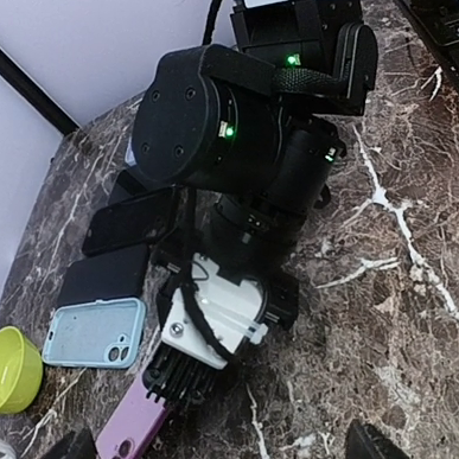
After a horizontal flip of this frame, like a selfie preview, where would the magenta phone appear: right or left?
right
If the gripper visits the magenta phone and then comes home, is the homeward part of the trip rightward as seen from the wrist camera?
yes
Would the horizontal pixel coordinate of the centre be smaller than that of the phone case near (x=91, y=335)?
no
